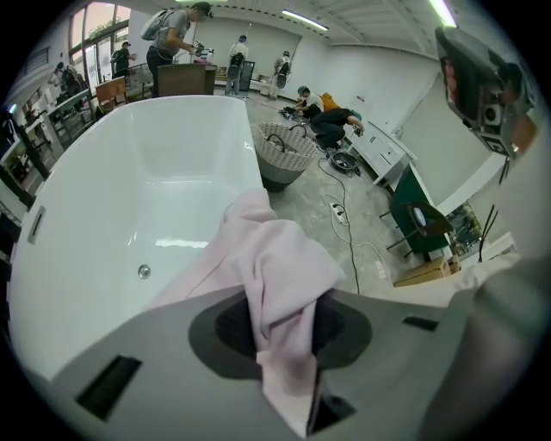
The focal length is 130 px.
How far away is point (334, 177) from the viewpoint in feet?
4.839

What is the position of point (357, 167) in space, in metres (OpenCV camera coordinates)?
(1.299, -0.811, 1.765)

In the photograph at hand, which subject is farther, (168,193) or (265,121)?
(265,121)

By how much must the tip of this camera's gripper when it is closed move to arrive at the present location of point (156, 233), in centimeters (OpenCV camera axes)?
(-58.5, 1.9, 38.9)

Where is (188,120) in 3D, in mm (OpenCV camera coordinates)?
(-456, -524, 512)

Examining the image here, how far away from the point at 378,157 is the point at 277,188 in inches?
80.20

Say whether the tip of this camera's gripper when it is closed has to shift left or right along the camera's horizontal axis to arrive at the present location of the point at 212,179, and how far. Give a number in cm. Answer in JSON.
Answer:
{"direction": "left", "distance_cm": 38.6}

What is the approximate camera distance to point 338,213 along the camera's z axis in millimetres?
1086

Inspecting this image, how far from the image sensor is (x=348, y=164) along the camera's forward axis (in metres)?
1.635

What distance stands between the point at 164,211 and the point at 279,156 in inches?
27.62

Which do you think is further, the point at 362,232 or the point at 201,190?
the point at 362,232

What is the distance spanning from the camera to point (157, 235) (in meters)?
0.497

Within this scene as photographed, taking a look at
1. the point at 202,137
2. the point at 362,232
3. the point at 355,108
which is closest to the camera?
the point at 202,137

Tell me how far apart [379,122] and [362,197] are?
2.084 meters

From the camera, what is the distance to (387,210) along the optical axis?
5.037ft

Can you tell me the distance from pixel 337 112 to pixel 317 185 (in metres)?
1.254

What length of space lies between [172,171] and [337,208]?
1.291 meters

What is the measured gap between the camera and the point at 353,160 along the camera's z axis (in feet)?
5.649

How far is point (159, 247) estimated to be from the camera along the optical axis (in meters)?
0.479

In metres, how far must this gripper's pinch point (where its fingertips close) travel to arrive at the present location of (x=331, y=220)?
1.061

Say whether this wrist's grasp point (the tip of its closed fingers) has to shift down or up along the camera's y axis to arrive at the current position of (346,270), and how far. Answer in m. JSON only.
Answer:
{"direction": "down", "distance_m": 0.318}

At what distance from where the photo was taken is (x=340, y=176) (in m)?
1.557

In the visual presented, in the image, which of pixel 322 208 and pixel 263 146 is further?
pixel 322 208

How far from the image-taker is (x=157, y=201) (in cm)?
56.8

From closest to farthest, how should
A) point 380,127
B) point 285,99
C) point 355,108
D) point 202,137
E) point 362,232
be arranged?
point 202,137 → point 362,232 → point 380,127 → point 355,108 → point 285,99

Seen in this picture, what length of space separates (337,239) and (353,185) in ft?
3.245

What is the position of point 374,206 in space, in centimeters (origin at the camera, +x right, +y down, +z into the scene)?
(128.0, -16.4, 144.1)
